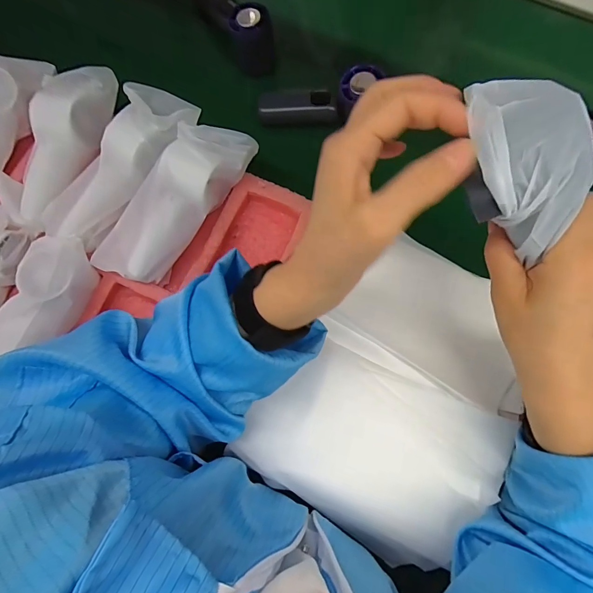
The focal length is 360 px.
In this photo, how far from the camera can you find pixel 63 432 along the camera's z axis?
0.645 ft

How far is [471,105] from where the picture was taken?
7.01 inches

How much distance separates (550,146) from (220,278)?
21.1cm

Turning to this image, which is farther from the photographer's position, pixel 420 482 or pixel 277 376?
pixel 420 482

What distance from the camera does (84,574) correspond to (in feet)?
0.458

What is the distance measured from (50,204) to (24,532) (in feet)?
1.056

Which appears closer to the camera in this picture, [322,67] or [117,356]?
[117,356]

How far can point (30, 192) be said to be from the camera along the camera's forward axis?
0.368 meters

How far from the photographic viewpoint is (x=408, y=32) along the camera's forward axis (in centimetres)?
83.1

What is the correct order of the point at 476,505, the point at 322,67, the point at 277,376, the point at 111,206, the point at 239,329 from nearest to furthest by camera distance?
1. the point at 239,329
2. the point at 277,376
3. the point at 476,505
4. the point at 111,206
5. the point at 322,67

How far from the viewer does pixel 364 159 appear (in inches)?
7.58

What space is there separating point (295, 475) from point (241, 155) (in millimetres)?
321

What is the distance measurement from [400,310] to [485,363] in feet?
0.313

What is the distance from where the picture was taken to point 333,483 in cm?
34.6

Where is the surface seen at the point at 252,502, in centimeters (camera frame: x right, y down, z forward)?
(-3.5, 16.6, 28.7)

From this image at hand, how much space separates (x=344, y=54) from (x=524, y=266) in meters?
0.483

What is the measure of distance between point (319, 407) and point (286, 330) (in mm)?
130

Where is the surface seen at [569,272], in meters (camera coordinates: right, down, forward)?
(0.157, -0.014, 0.205)

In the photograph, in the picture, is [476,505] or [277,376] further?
[476,505]

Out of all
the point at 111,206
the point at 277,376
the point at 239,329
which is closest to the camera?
the point at 239,329

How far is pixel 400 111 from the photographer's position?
7.35 inches

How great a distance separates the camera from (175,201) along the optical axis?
0.361 meters

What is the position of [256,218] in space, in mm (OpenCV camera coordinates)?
(-46, -90, 411)
